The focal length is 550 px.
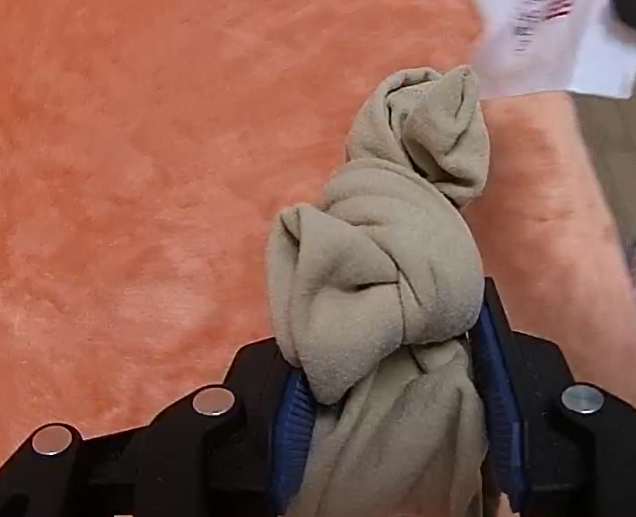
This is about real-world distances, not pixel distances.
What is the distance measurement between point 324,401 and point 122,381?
111 millimetres

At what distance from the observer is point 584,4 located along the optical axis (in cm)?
13.2

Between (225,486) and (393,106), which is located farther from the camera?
(393,106)

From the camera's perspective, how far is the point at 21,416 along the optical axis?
0.550ft

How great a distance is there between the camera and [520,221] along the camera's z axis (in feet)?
0.855

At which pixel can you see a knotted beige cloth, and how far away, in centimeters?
(384, 250), 10.3 centimeters

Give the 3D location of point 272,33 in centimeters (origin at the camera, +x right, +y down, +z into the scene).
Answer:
(-2.4, -10.4, 24.5)

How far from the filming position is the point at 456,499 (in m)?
0.101

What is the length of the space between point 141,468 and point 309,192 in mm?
168

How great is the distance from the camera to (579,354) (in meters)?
0.248

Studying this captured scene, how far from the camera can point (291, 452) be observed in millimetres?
86

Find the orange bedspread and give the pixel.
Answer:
(34, 17)

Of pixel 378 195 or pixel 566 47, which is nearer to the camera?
pixel 378 195

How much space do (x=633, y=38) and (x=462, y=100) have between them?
61 mm

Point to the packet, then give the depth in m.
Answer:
[551, 27], 0.143 m

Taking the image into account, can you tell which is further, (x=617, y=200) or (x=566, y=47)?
(x=617, y=200)

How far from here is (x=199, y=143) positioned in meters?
0.219

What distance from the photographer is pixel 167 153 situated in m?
0.213

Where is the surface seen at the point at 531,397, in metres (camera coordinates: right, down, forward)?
(0.033, 0.023, 0.082)

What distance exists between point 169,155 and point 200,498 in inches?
6.65
